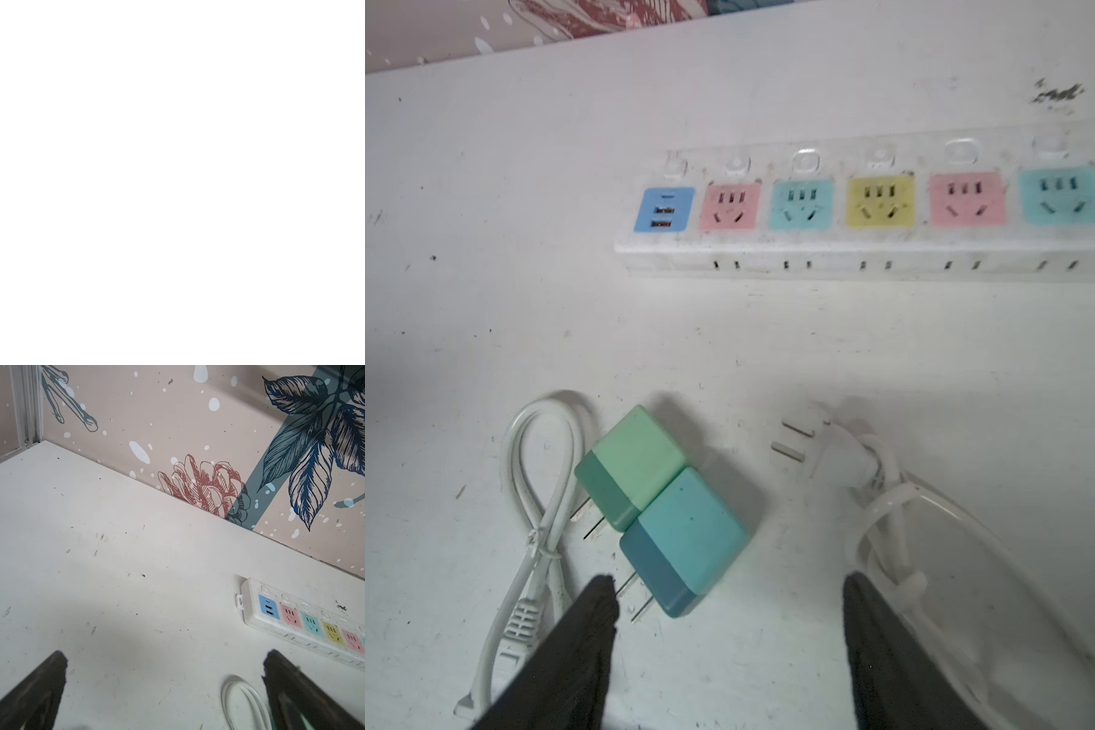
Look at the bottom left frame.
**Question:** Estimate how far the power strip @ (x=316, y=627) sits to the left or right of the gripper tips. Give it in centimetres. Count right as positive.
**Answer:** 26.3

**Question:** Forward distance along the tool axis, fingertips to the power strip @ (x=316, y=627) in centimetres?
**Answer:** 18.7

